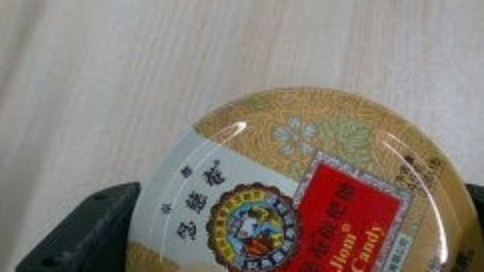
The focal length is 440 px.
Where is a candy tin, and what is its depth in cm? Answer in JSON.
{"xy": [309, 263], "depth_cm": 8.5}
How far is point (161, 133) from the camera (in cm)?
11.5
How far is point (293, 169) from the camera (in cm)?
8.9
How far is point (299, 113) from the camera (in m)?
0.09
